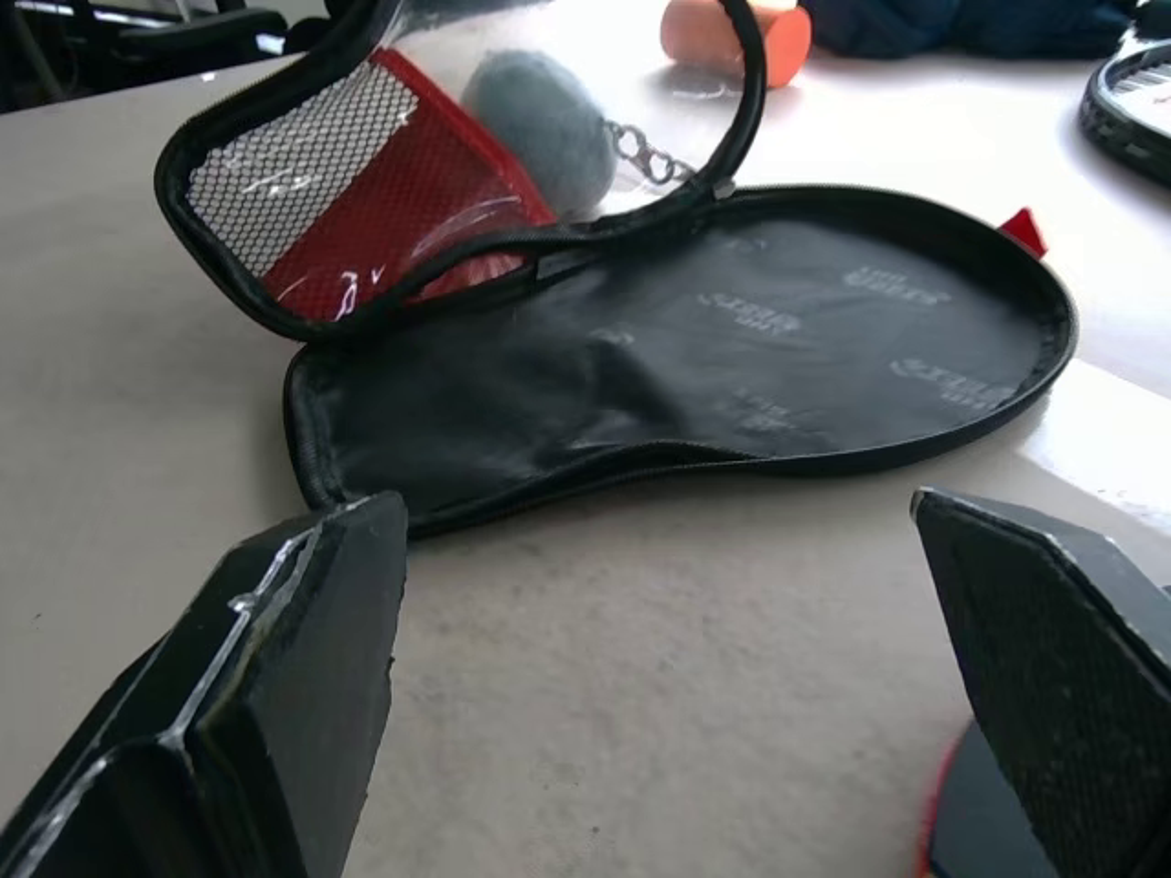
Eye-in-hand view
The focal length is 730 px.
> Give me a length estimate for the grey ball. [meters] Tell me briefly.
Tip to tip, the grey ball measures about 0.072 metres.
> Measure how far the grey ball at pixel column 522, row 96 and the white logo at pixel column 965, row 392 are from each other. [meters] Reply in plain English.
Straight-line distance, the grey ball at pixel column 522, row 96 to the white logo at pixel column 965, row 392: 0.200 metres.
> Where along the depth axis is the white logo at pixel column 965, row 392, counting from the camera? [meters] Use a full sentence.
The image puts the white logo at pixel column 965, row 392 at a depth of 0.203 metres.
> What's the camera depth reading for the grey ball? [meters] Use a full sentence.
From the viewpoint of this photo, the grey ball is 0.288 metres away.
